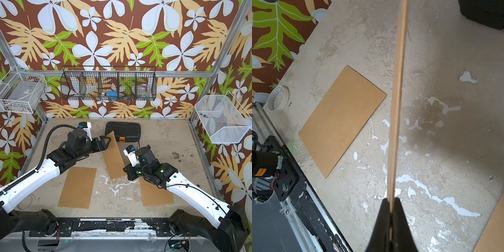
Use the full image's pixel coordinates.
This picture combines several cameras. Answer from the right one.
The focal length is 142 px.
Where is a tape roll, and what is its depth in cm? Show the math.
Location: (278, 98)
Edges: (272, 112), (284, 87)
Size in pixels = √((284 − 272)² + (112 − 87)²) = 28 px
Real size ≈ 9.9 cm
Depth = focal length × real size / size in pixels = 142 × 9.9 / 28 = 50.2 cm
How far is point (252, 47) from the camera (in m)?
0.479
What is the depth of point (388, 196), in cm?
9.3
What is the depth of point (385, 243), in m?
0.061
